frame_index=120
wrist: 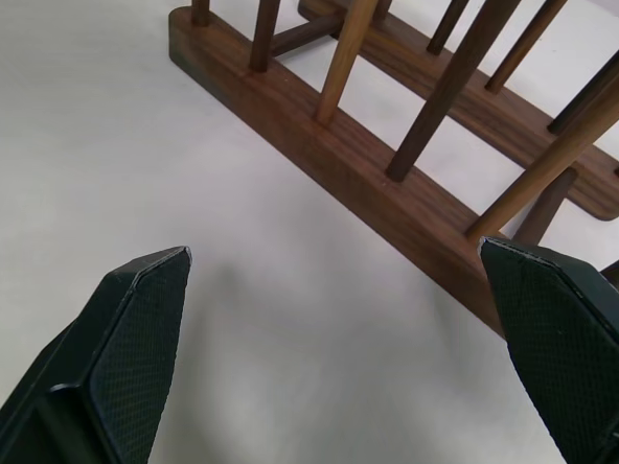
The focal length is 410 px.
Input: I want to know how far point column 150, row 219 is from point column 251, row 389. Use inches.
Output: 2.6 inches
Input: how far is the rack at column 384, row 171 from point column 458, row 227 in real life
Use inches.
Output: 1.4 inches
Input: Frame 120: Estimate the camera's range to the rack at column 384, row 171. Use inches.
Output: 6.3 inches
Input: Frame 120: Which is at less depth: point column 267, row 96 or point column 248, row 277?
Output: Point column 248, row 277
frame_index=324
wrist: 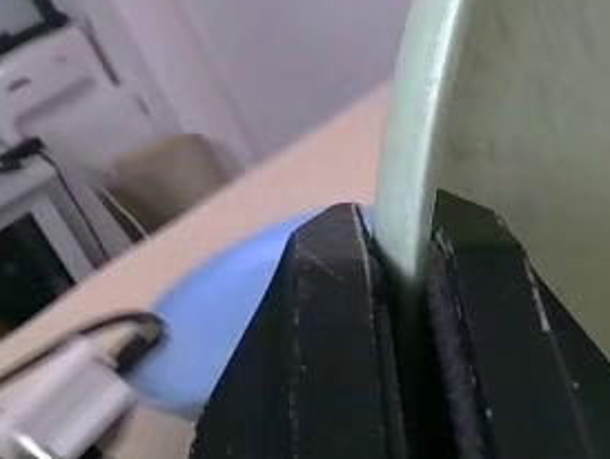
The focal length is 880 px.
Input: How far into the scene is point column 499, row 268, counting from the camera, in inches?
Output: 2.9 inches
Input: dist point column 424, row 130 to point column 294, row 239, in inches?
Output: 0.6 inches
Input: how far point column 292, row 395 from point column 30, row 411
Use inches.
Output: 9.7 inches
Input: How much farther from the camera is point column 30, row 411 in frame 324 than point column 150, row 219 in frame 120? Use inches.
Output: 5.8 inches
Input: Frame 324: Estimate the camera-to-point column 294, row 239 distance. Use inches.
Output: 3.0 inches
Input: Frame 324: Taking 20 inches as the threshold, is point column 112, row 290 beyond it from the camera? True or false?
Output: True
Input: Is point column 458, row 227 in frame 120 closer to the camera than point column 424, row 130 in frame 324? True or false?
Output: False
